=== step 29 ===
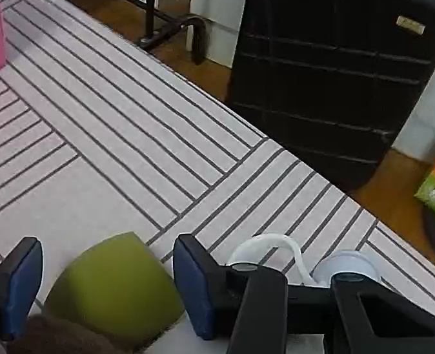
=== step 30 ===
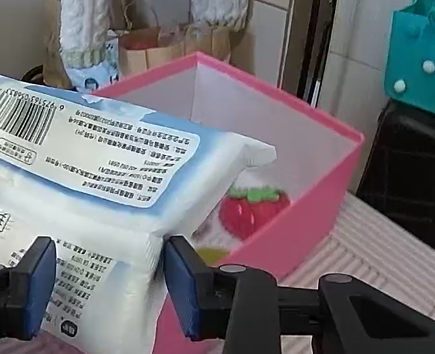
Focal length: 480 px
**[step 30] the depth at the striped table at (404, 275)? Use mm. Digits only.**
438

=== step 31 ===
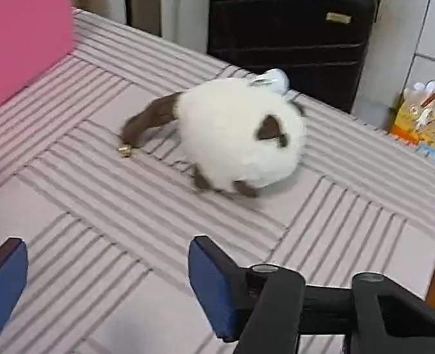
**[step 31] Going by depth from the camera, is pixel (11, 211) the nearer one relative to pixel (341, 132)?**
Yes

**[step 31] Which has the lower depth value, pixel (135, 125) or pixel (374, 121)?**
pixel (135, 125)

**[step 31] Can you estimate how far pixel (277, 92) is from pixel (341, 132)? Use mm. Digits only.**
91

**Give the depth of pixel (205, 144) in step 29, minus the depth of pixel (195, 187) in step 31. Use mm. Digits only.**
-96

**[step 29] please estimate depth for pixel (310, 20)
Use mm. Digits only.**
755

